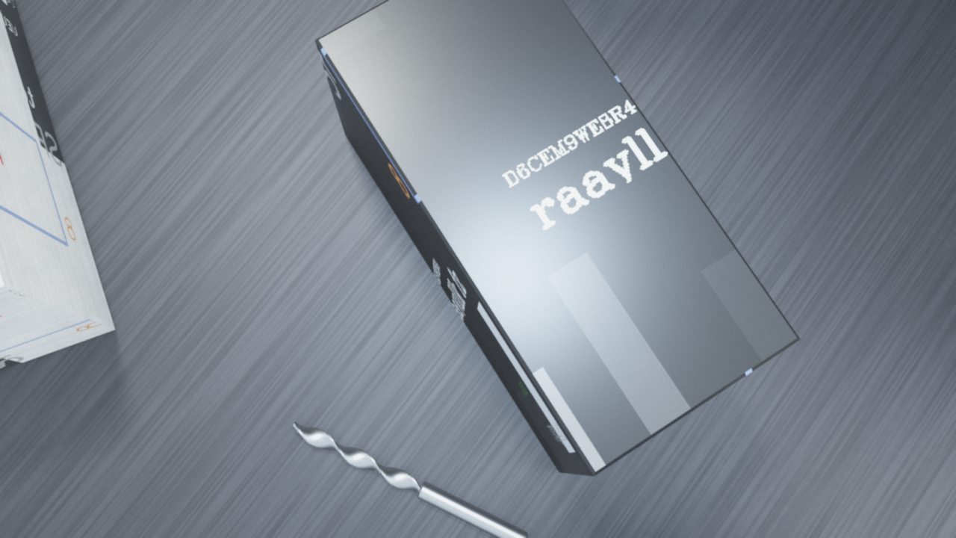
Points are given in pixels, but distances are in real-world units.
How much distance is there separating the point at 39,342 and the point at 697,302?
0.615ft

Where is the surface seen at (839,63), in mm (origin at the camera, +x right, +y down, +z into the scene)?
(122, -69, 314)

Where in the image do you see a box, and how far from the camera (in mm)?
(550, 218), 226 mm

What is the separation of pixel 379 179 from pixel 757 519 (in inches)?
6.08

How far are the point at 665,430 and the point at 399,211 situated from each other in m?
0.11

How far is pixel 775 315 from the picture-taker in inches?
8.76

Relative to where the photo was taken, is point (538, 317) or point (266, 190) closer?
point (538, 317)

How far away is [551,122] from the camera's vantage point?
0.757ft

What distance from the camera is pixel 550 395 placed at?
217mm

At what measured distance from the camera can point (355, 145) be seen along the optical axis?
0.947ft

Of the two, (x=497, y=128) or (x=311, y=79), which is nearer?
(x=497, y=128)

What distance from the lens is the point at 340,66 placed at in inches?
9.13

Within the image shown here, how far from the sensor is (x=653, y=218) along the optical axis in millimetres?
226

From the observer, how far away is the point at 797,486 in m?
0.28

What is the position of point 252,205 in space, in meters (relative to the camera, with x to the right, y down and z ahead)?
(-0.072, -0.020, 0.298)

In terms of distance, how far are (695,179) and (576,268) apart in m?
0.10

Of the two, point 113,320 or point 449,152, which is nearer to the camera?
point 449,152

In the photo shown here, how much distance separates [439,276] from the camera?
28.0 cm
